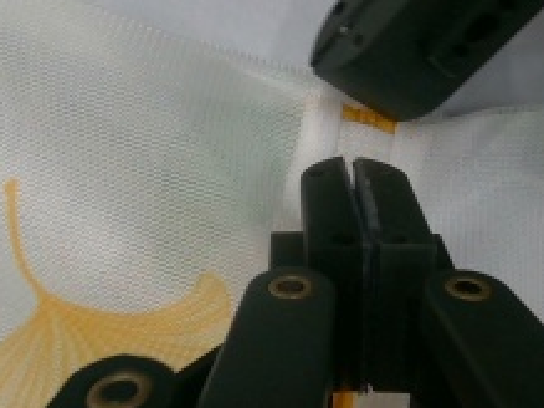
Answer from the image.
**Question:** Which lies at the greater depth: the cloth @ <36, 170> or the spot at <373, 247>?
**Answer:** the cloth @ <36, 170>

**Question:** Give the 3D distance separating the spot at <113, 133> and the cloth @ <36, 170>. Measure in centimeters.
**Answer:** 1.8 cm

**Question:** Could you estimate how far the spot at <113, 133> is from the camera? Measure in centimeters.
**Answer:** 12.1 cm

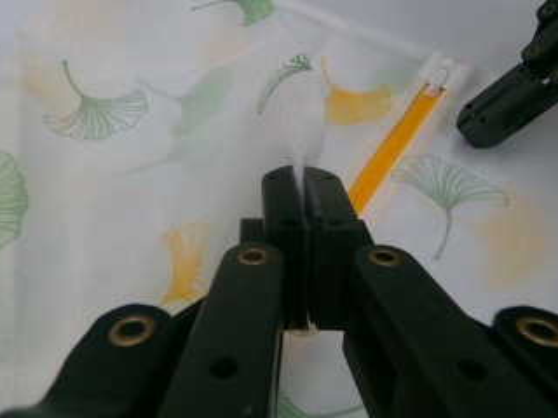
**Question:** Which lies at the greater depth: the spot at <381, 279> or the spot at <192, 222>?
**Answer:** the spot at <192, 222>

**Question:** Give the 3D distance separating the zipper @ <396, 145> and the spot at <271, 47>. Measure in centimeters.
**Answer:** 10.7 cm

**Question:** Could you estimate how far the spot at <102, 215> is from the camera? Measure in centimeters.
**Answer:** 18.1 cm

